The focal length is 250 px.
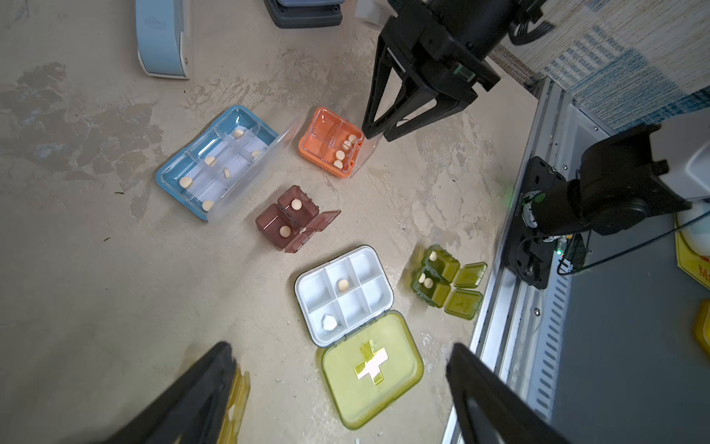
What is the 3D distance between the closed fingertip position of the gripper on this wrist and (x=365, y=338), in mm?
171

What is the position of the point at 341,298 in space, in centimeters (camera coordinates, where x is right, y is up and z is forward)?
(-0.2, -7.5, 23.8)

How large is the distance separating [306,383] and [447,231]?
23.3cm

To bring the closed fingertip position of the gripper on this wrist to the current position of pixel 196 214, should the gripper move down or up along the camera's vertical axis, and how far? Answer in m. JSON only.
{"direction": "up", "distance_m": 0.051}

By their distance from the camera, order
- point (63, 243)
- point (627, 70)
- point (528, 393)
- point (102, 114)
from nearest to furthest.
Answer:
point (63, 243) → point (102, 114) → point (528, 393) → point (627, 70)

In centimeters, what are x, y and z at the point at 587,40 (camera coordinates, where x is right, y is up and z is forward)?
(42.8, 28.7, 43.3)

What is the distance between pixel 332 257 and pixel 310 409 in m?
0.13

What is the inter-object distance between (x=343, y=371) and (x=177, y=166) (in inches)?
9.46

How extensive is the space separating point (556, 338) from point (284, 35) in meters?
0.53

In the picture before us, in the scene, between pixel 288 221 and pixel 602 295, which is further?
pixel 602 295

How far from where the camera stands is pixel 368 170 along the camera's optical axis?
31.5 centimetres

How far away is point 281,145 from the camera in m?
0.28

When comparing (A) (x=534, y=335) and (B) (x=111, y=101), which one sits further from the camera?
(A) (x=534, y=335)

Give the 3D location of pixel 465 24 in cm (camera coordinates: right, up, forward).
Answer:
(8.3, 12.1, 16.8)

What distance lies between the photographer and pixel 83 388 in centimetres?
18.3

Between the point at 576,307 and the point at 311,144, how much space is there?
1.411ft

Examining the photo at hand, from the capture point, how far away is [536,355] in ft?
1.03

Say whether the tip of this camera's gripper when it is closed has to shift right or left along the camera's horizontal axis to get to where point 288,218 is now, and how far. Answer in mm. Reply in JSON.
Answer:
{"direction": "left", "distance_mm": 53}

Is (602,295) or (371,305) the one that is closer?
(371,305)

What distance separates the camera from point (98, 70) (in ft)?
0.82

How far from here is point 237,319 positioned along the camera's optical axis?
22.4 centimetres

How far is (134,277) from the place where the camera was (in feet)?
0.69

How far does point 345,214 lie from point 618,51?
557 mm

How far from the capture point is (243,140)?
260 mm

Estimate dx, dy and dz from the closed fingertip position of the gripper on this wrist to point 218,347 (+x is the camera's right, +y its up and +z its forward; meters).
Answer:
(-0.043, 0.008, -0.010)

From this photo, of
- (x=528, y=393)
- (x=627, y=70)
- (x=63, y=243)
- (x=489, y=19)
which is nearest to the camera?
(x=489, y=19)

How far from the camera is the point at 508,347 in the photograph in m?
0.31
